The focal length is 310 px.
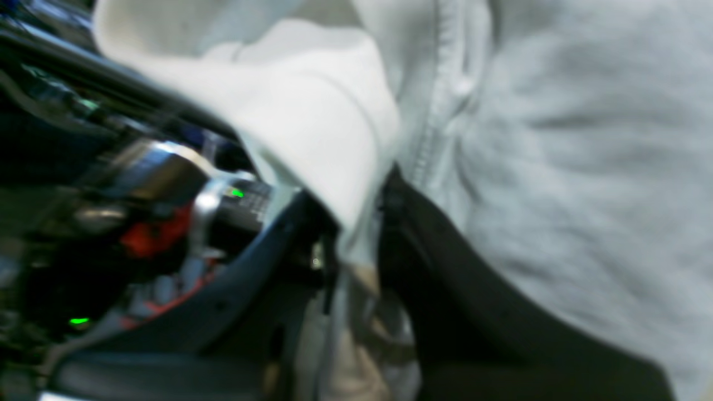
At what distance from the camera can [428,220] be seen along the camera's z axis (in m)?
0.080

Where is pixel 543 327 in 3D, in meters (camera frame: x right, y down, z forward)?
(0.032, 0.022, 0.052)

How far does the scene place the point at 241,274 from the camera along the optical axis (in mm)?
67

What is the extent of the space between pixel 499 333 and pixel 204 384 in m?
0.045

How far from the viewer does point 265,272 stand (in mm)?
67

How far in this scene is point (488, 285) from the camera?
0.201ft

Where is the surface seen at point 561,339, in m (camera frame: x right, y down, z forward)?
(0.034, 0.023, 0.050)

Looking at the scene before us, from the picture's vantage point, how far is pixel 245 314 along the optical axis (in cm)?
5.7

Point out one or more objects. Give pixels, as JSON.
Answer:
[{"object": "shirt", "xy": [311, 111]}, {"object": "stitched hem", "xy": [439, 101]}]

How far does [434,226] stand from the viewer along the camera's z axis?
78 mm

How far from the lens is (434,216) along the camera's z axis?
82 mm

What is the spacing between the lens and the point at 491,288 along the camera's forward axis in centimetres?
6.1
